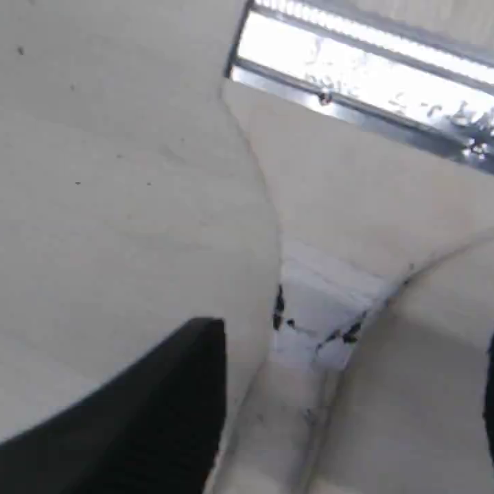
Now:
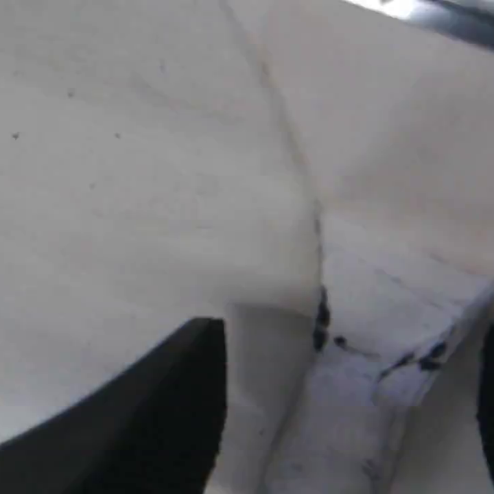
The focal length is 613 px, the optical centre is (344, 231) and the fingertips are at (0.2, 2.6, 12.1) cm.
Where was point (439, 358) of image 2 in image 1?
[355, 334]
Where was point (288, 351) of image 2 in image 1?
[256, 331]
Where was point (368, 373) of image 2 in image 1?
[309, 345]
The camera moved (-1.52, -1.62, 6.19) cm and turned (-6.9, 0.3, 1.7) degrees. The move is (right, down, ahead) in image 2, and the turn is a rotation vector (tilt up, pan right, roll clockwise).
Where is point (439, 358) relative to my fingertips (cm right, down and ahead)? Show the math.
Match in image 1: (355, 334)
Lens distortion: small
With the camera's turn undone = (355, 334) rotated by (6.9, -0.3, -1.7) degrees = (354, 259)
Disparity in y = 259 − 358 = -99 px
Pixels from centre = 259 − 231 = 28 px
Depth = (focal length × move down − pixels from centre × move ahead) / disparity = (613 × (-1.62) − 28 × 6.19) / (-99) = (-993.06 − 173.32) / (-99) = -1166.38 / (-99) = 11.8 cm
Right of the camera = (x − centre x) × depth / focal length = (439 − 344) × 11.8 / 613 = 1.8 cm
Down from the camera = (y − centre y) × depth / focal length = (358 − 231) × 11.8 / 613 = 2.4 cm
Offset = (right, down, depth) − fingertips = (1.8, 2.4, 11.8) − (0.2, 2.6, 12.1) = (1.6, -0.2, -0.3) cm
Between the fingers? yes
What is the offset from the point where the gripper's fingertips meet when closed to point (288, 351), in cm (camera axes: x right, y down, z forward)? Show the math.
Match in image 1: (256, 331)
Lens distortion: small
With the camera's turn undone = (256, 331) rotated by (6.9, -0.3, -1.7) degrees = (256, 259)
Disparity in y = 259 − 351 = -92 px
Pixels from centre = 259 − 231 = 28 px
Depth = (focal length × move down − pixels from centre × move ahead) / disparity = (613 × (-1.62) − 28 × 6.19) / (-92) = (-993.06 − 173.32) / (-92) = -1166.38 / (-92) = 12.7 cm
Right of the camera = (x − centre x) × depth / focal length = (288 − 344) × 12.7 / 613 = -1.2 cm
Down from the camera = (y − centre y) × depth / focal length = (351 − 231) × 12.7 / 613 = 2.5 cm
Offset = (right, down, depth) − fingertips = (-1.2, 2.5, 12.7) − (0.2, 2.6, 12.1) = (-1.4, -0.1, 0.6) cm
Between the fingers? maybe
